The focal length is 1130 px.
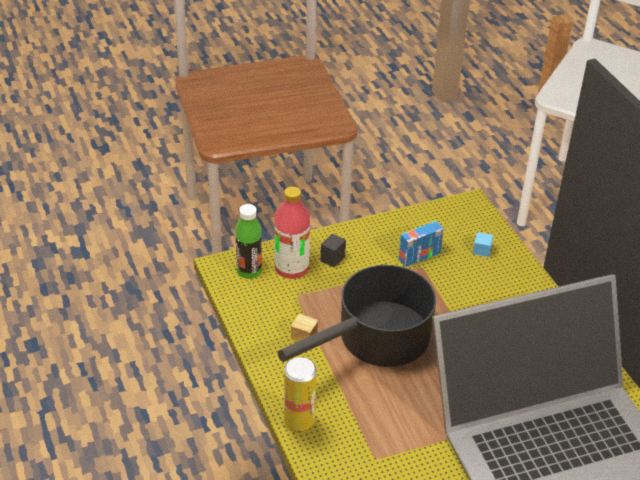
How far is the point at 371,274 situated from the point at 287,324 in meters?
0.181

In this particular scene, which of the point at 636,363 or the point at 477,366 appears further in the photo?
the point at 636,363

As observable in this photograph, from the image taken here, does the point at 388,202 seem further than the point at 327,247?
Yes

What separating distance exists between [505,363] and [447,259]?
0.382m

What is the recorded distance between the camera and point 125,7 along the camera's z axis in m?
4.445

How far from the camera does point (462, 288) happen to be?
2.189 m

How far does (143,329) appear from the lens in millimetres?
3150

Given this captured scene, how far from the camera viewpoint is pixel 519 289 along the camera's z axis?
86.26 inches

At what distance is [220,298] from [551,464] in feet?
2.258

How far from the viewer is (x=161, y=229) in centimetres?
346.6

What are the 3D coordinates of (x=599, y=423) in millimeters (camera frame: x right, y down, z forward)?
(476, 312, 1930)

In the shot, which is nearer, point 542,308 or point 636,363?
point 542,308

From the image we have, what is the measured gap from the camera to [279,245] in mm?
2152

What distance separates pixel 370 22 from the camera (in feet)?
14.452

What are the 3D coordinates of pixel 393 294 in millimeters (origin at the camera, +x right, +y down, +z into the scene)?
(138, 103, 2136)

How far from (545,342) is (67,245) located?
73.63 inches

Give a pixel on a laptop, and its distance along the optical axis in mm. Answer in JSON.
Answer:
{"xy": [539, 386], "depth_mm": 1942}

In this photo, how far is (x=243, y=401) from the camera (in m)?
2.965
